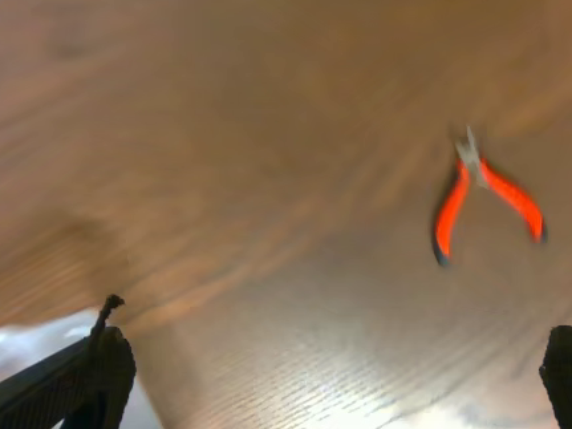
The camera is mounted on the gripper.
[request] What's the depth to point 41,1?
[reply] 40.2 centimeters.
[request] Let me check the distance from point 321,371 to point 153,221.
[reply] 19.6 centimeters.
[request] What's the distance to point 240,327 from the camera position?
[reply] 38.1 centimeters.
